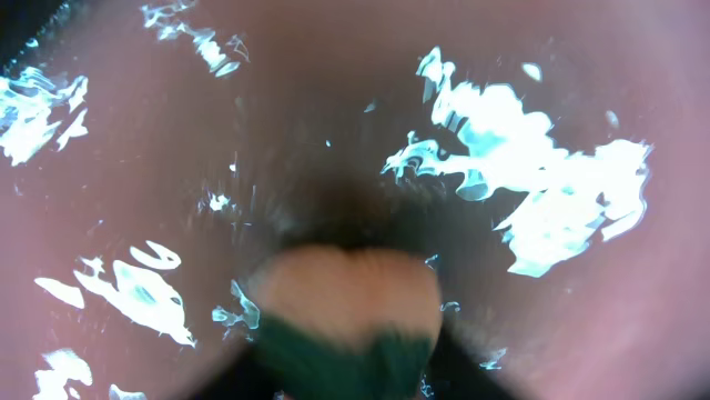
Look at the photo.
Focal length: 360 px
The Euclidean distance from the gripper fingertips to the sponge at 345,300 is 1.1 inches.
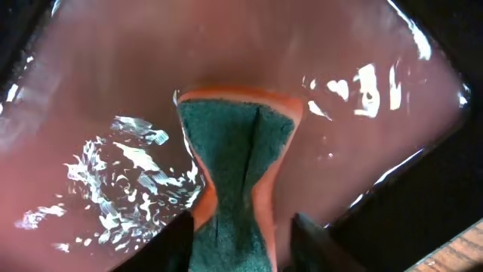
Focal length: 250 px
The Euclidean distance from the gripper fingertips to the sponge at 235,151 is 1.1 inches.
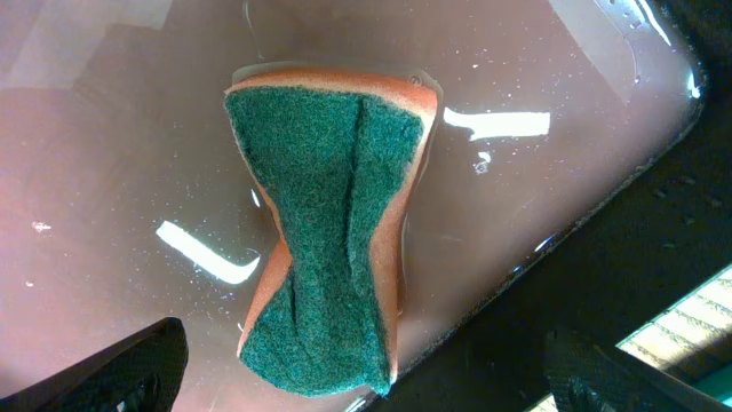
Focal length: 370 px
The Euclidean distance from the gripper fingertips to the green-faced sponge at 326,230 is 1.2 inches.
